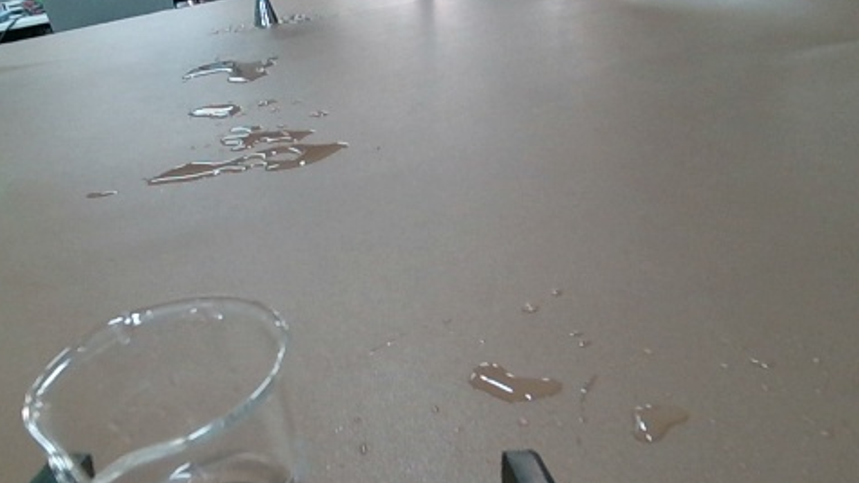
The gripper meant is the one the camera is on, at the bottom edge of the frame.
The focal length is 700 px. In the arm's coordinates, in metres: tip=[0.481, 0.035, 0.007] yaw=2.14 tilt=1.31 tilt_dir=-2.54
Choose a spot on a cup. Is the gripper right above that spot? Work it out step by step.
Cup: at (157, 419)
Spot straight below the gripper: (299, 460)
Offset right in the image ≈ -0.027 m
Offset up in the image ≈ -0.007 m, ignoring height (the point only appears above the landing spot because of the viewpoint)
Image right, in the arm's axes = (cos(yaw), sin(yaw)) = (cos(2.14), sin(2.14)) = (-0.539, 0.842)
Image up, in the arm's axes = (-sin(yaw), cos(yaw)) = (-0.842, -0.539)
Move = offset right · image right + offset up · image up = -0.027 · (-0.539, 0.842) + (-0.007) · (-0.842, -0.539) = (0.020, -0.019) m
Target = tip + move = (0.481, 0.035) + (0.020, -0.019) = (0.501, 0.016) m
Length of the move = √(0.020² + (-0.019)²) = 0.028 m
Lined up (within 0.02 m)? 0.028 ≥ 0.02, so no
